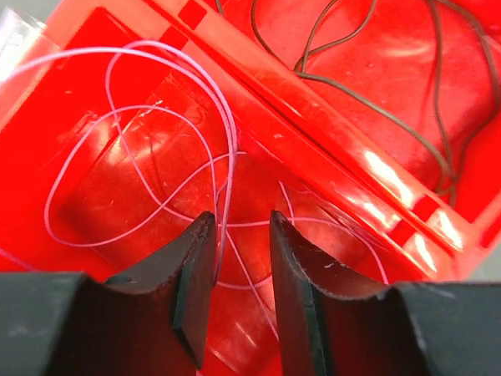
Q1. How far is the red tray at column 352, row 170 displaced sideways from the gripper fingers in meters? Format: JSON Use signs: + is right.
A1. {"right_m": 0.033}

